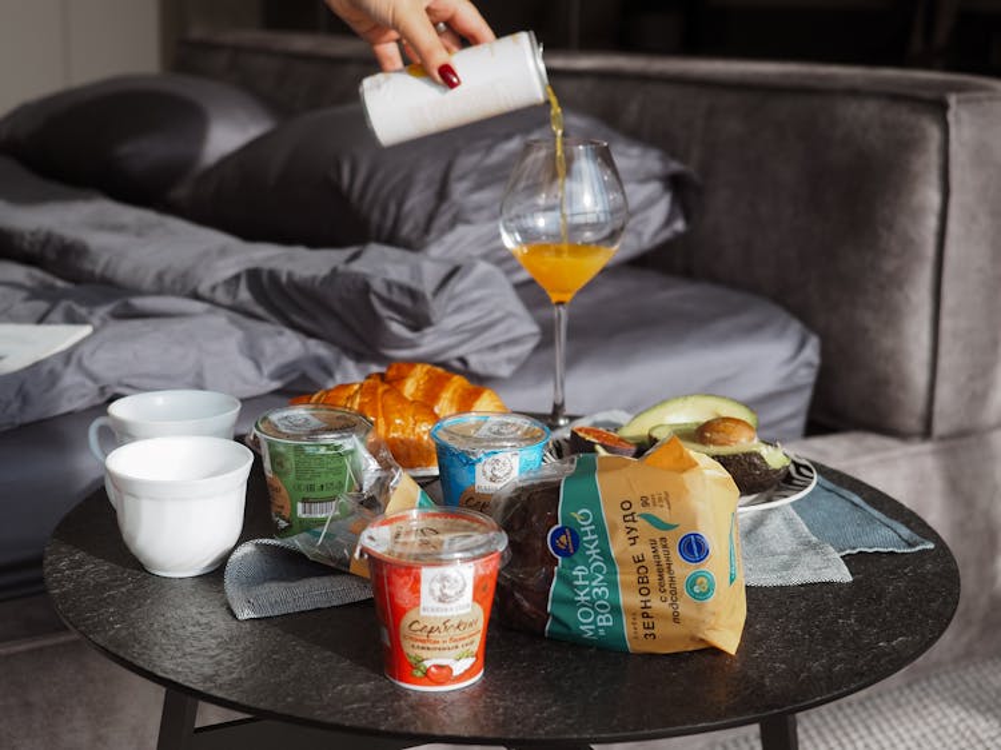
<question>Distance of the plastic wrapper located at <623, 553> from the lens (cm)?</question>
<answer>115.7 centimeters</answer>
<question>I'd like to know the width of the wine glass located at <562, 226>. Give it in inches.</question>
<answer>3.9 inches</answer>
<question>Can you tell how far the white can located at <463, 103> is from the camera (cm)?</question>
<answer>144.6 centimeters</answer>
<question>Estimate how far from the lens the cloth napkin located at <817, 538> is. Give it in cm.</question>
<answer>132.6 centimeters</answer>
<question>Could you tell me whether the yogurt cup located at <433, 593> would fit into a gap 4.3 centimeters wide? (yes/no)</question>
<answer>No</answer>
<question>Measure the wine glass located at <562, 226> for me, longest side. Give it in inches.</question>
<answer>9.1 inches</answer>
